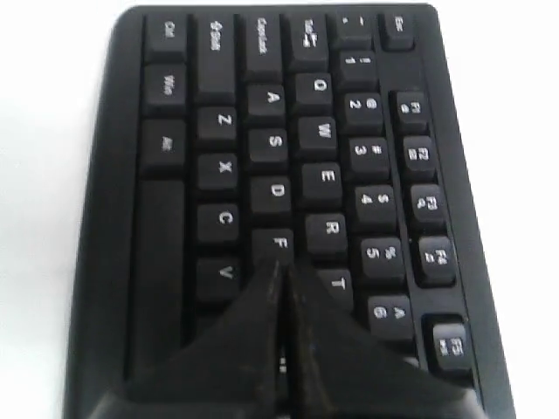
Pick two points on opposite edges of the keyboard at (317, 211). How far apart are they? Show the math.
Physical span ≈ 14.3 cm
Edges: (84, 211), (474, 211)
Span in pixels = 474 - 84 = 390 px
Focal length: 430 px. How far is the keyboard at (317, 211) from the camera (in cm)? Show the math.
Distance from the camera = focal length × physical span / span in pixels = 430 × 14.3 / 390 = 15.8 cm
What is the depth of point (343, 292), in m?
0.14
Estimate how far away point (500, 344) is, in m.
0.15
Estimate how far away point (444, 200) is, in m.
0.16
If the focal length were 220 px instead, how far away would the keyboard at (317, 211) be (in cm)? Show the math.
Distance from the camera = focal length × physical span / span in pixels = 220 × 14.3 / 390 = 8.1 cm
